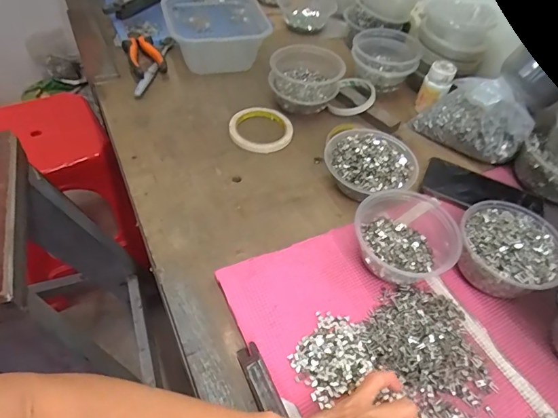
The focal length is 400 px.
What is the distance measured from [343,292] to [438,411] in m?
0.144

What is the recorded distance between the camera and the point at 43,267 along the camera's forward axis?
3.302ft

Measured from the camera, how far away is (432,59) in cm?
64.8

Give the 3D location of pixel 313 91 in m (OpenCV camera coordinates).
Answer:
(0.055, -0.185, 0.629)

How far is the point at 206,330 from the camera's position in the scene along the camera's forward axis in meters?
0.417

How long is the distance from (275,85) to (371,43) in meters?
0.205

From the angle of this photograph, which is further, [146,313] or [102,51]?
[146,313]

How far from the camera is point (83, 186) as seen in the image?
3.093 ft

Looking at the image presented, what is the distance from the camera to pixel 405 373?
0.389 metres

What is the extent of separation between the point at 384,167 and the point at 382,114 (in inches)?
7.20

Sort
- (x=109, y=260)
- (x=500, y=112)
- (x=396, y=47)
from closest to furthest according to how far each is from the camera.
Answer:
(x=500, y=112), (x=396, y=47), (x=109, y=260)

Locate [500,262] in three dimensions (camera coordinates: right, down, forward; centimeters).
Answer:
(23.5, 5.7, 42.3)

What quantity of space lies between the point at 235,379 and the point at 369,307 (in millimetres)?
160

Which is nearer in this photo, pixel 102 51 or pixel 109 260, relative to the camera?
pixel 102 51

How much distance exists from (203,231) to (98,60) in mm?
447

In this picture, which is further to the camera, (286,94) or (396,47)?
(396,47)

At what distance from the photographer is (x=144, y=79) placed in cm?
66.1

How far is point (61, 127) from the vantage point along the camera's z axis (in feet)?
3.189

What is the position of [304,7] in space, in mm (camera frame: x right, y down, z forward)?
(54, -430, 852)

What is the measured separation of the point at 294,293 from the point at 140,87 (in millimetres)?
436

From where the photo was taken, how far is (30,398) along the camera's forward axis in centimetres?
30.0

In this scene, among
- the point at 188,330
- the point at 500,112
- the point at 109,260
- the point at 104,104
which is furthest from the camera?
the point at 109,260

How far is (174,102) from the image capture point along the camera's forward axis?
2.137ft
